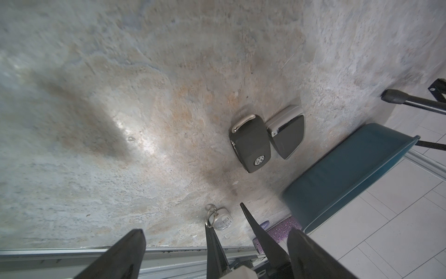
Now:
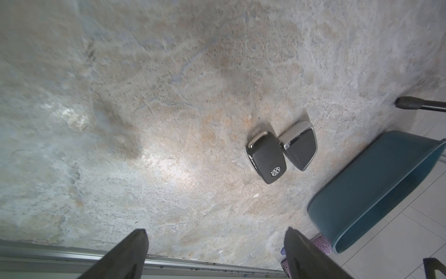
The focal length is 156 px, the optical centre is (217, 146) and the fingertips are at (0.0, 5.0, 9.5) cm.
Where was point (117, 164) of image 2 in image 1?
[45, 146]
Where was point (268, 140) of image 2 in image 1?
[255, 125]
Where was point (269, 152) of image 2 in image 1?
[255, 139]
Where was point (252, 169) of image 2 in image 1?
[233, 156]
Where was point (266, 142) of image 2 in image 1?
[253, 127]
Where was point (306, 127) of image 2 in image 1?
[298, 113]
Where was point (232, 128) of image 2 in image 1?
[213, 107]
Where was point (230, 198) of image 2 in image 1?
[207, 186]
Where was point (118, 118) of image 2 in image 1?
[32, 74]
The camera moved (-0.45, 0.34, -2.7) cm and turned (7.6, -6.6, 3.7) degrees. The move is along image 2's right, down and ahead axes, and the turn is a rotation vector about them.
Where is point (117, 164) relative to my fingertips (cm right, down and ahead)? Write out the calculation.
Same point in image 1: (45, 146)
Lens distortion: small
Without the rotation = (45, 146) rotated by (-7.6, 6.6, -3.7) degrees = (80, 175)
Disparity in x = 80 - 117 = -37 px
Pixels from centre = 80 - 217 = -137 px
Depth = (focal length * move right - pixels from centre * move ahead) / disparity = (156 * (-0.45) - (-137) * (-2.7)) / (-37) = (-70.2 - 369.9) / (-37) = -440.1 / (-37) = 11.9 cm
Right of the camera = (x - centre x) * depth / focal length = (117 - 217) * 11.9 / 156 = -7.6 cm
Down from the camera = (y - centre y) * depth / focal length = (164 - 146) * 11.9 / 156 = 1.4 cm
From the fingertips = (right, down, depth) - fingertips = (-7.6, 1.4, 11.9) - (0.0, 5.0, 9.5) = (-7.6, -3.6, 2.4) cm
Would the fingertips close on that exact spot? no
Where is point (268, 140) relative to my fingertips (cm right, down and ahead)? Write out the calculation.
Same point in image 1: (255, 125)
Lens distortion: small
Without the rotation = (255, 125) rotated by (-7.6, 6.6, -3.7) degrees = (273, 142)
Disparity in x = 273 - 268 = 5 px, too small to triangulate
Depth by eye: about 15.2 cm
Right of the camera = (x - centre x) * depth / focal length = (268 - 217) * 15.2 / 156 = 5.0 cm
Down from the camera = (y - centre y) * depth / focal length = (140 - 146) * 15.2 / 156 = -0.6 cm
From the fingertips = (right, down, depth) - fingertips = (5.0, -0.6, 15.2) - (0.0, 5.0, 9.5) = (5.0, -5.6, 5.7) cm
Would the fingertips close on that exact spot? no
